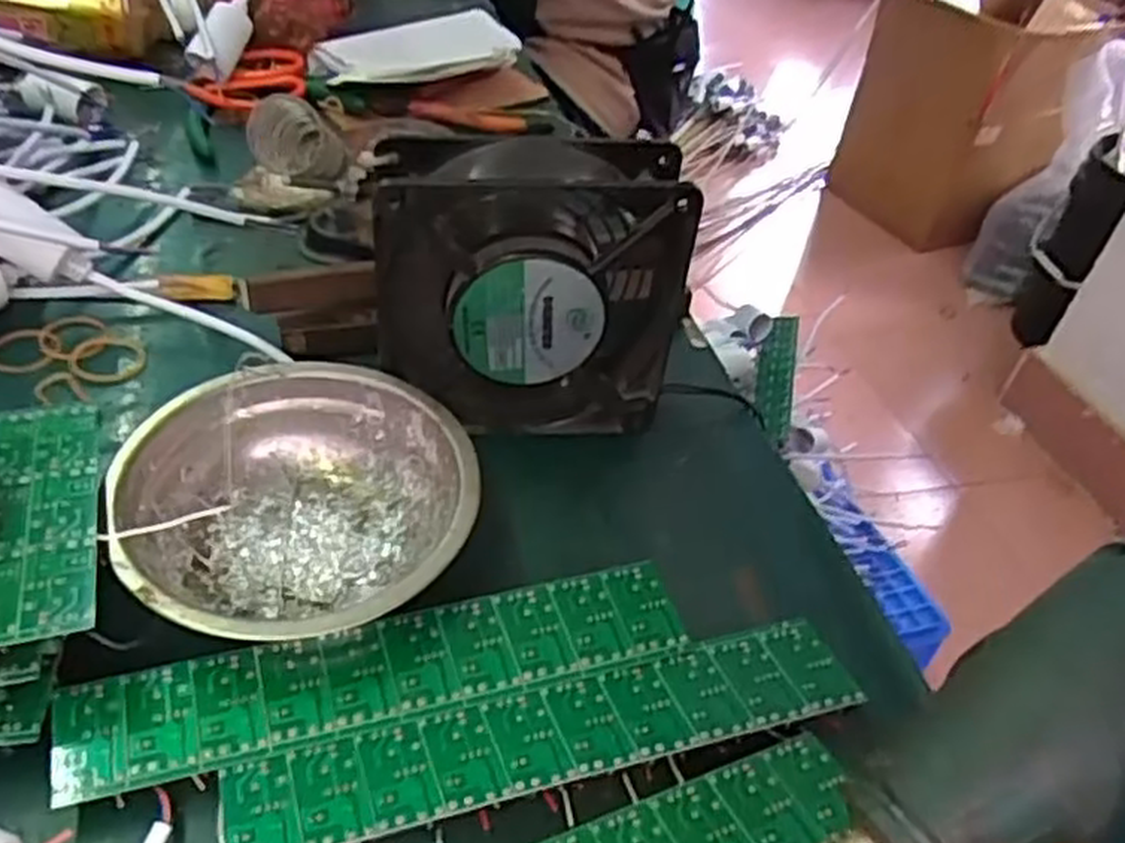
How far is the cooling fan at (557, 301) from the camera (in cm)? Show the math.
Edges: (374, 284), (687, 284)
Physical span: about 12.9 cm
Span in the image = 687 - 374 = 313 px
Focal length: about 910 px
Distance from the camera = focal length * physical span / span in the image = 910 * 12.9 / 313 = 37.5 cm
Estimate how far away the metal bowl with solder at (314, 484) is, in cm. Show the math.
Edges: (105, 501), (480, 501)
Physical span: about 13.8 cm
Span in the image = 480 - 105 = 375 px
Distance from the camera = focal length * physical span / span in the image = 910 * 13.8 / 375 = 33.5 cm
